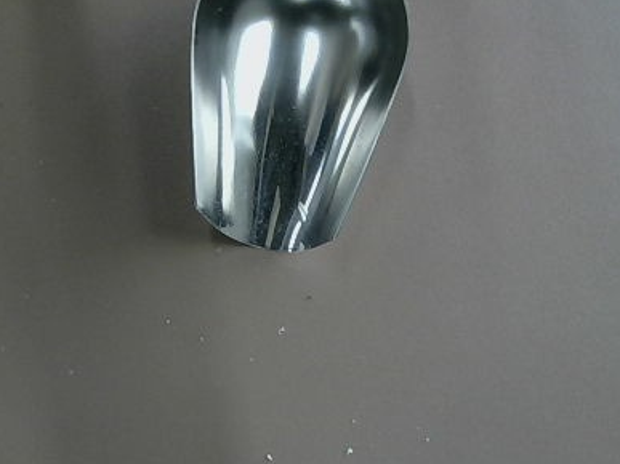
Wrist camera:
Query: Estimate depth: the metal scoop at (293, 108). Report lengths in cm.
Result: approximately 34.3 centimetres
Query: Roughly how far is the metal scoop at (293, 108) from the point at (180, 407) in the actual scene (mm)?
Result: approximately 156 millimetres
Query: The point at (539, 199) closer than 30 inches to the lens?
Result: yep
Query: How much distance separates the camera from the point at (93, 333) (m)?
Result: approximately 0.366 metres
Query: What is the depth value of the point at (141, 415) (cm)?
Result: approximately 36.4 centimetres
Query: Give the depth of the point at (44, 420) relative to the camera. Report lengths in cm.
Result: approximately 36.5 centimetres
